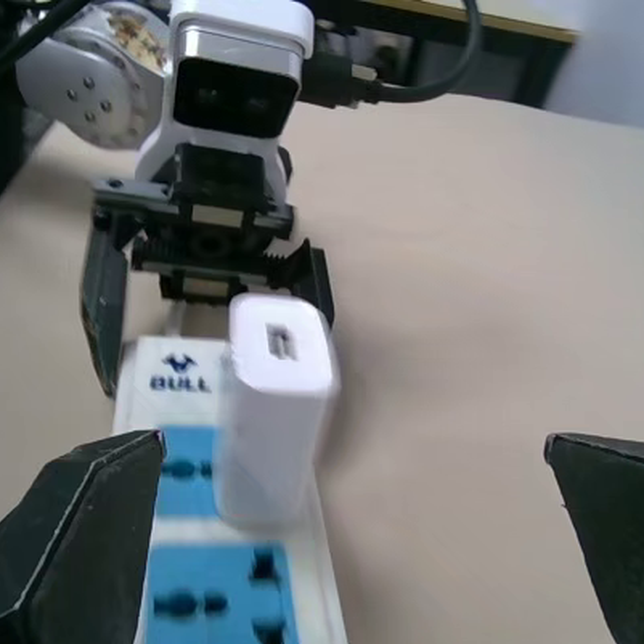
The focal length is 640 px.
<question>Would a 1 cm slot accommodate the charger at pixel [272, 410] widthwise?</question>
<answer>No</answer>
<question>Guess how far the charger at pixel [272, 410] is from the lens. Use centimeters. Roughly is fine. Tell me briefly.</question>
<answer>The charger at pixel [272, 410] has a depth from the camera of 14 cm.</answer>
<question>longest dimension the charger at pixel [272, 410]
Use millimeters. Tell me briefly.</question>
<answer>Tip to tip, the charger at pixel [272, 410] measures about 60 mm.</answer>
